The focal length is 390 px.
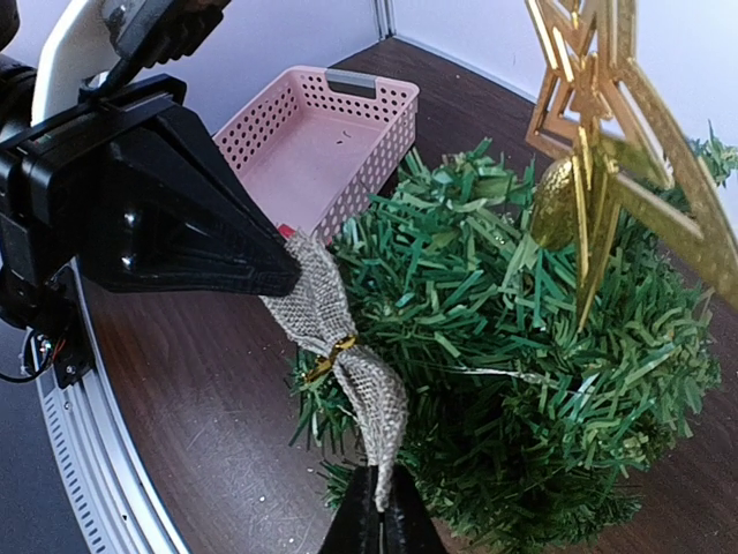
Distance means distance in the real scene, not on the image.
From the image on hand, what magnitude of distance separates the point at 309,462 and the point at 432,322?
10.90 inches

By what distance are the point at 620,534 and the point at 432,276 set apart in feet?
1.107

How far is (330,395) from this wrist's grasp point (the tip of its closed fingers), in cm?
4.3

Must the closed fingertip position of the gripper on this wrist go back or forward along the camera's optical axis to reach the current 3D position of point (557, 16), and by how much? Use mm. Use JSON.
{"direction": "back", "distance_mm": 36}

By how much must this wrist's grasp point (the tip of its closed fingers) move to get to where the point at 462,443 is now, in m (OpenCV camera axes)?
(0.026, -0.001, 0.021)

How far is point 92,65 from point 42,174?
0.043m

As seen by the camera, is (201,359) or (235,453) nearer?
(235,453)

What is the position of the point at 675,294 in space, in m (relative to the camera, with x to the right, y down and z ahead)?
(0.077, 0.005, 0.080)

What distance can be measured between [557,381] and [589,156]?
0.217 feet

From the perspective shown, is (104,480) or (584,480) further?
(104,480)

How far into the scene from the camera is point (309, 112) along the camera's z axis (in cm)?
55.5

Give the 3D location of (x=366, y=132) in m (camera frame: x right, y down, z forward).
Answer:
(-0.012, -0.200, 0.525)

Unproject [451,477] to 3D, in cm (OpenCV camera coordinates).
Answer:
(2.4, 6.4, 11.1)

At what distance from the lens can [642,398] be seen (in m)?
0.083

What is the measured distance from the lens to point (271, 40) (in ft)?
1.925

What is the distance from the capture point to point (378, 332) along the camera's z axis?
0.115 m

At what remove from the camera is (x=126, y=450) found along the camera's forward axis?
0.338m

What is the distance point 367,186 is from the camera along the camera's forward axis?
0.424m

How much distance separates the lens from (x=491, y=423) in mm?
110

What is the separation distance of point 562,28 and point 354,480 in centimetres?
10.4

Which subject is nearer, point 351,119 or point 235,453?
point 235,453

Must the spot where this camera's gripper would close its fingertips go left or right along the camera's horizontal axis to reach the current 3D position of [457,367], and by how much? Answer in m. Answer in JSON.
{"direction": "right", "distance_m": 0.023}

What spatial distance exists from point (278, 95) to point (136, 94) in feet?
1.406

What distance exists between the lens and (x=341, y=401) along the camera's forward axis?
127mm

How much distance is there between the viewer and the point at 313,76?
50.0cm

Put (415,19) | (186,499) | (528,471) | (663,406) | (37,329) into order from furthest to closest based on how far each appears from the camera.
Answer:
(415,19), (37,329), (186,499), (528,471), (663,406)

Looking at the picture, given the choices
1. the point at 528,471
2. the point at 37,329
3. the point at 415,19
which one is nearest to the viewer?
the point at 528,471
